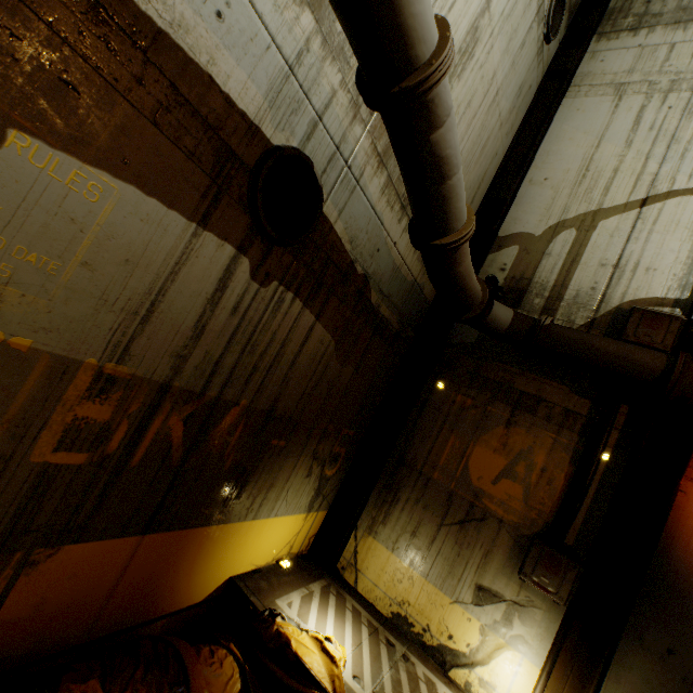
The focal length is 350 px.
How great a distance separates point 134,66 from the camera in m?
2.00

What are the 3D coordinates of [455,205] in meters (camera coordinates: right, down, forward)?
(0.97, -1.25, 3.07)

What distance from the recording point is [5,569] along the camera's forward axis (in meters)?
2.37

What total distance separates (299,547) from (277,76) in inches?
240

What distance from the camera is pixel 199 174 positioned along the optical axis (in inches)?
97.7

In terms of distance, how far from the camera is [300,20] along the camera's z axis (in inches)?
105

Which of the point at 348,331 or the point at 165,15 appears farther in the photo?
the point at 348,331

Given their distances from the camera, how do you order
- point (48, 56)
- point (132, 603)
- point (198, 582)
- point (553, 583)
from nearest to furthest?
point (48, 56)
point (132, 603)
point (198, 582)
point (553, 583)

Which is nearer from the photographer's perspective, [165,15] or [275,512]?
[165,15]

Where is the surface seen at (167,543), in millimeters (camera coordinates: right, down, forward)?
(-1765, 1935, 3412)

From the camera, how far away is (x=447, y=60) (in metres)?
2.13

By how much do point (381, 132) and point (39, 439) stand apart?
4.10m

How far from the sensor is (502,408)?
17.9 ft

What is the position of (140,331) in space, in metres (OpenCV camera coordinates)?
(-1.51, -0.11, 2.53)

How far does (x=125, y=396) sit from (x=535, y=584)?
5.19 meters

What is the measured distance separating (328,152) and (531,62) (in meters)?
5.56

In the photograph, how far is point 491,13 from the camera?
184 inches

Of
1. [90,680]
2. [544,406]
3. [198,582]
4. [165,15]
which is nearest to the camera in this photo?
[165,15]

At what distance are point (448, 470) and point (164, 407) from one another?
435 cm

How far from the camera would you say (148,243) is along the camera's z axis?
2373mm

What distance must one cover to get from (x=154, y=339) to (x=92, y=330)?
1.33 ft

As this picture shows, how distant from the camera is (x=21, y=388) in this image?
210cm

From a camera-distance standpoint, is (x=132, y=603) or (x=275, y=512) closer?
(x=132, y=603)
